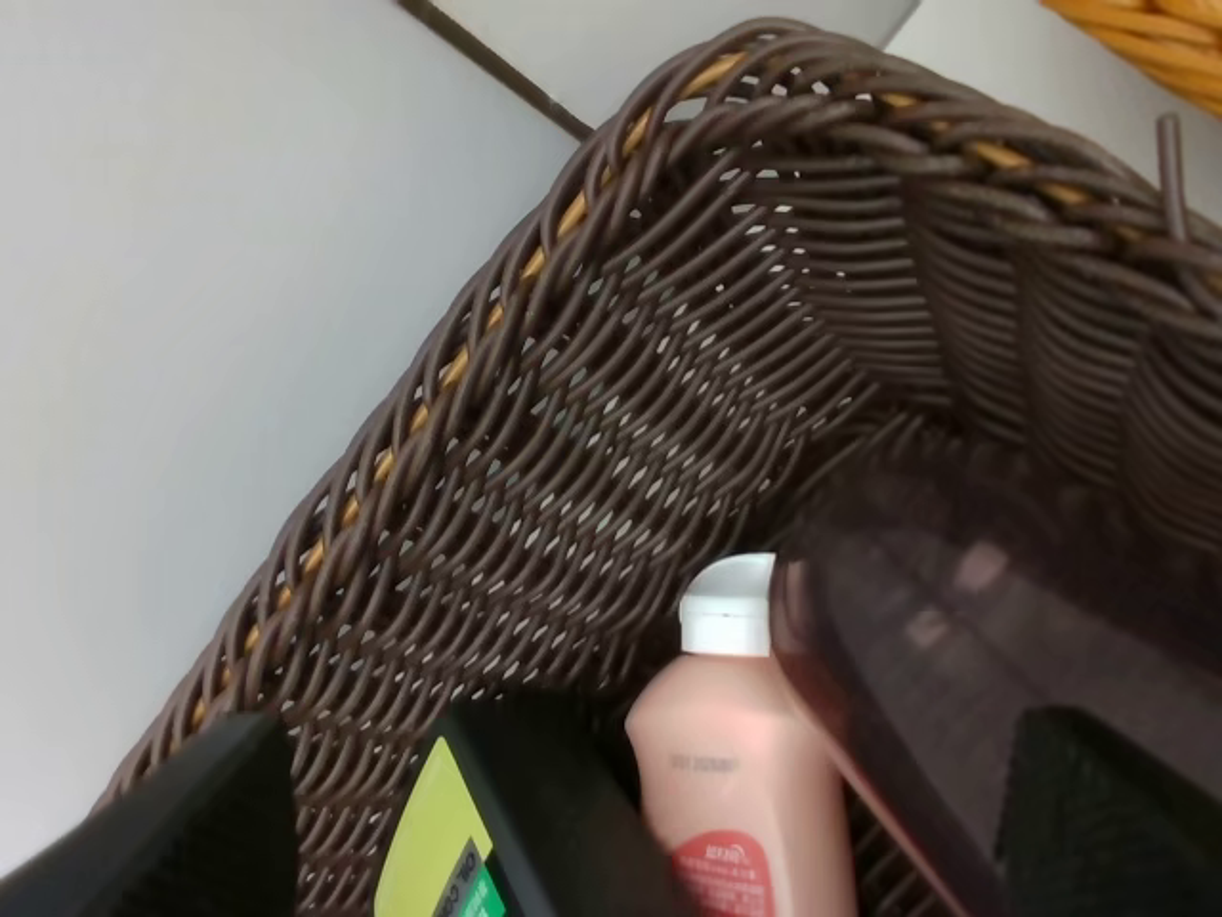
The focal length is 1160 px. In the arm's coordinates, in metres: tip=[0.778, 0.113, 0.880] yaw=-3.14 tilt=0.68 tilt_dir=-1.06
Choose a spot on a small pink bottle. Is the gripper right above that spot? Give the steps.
Small pink bottle: at (736, 784)
Going straight down, the gripper lands at: (844, 712)
Error right in the picture: about -0.021 m
Error up in the picture: about -0.013 m
Picture right, in the arm's axes = (cos(yaw), sin(yaw)) = (cos(-3.14), sin(-3.14)) = (-1.000, -0.002)
Picture up, in the arm's axes = (-sin(yaw), cos(yaw)) = (0.002, -1.000)
Move = error right * picture right + error up * picture up = -0.021 * (-1.000, -0.002) + (-0.013) * (0.002, -1.000) = (0.021, 0.013) m
Target = tip + move = (0.778, 0.113) + (0.021, 0.013) = (0.799, 0.126) m
Length of the move = sqrt(0.021^2 + 0.013^2) = 0.025 m
Lined up (within 0.02 m)? 0.025 >= 0.02, so no
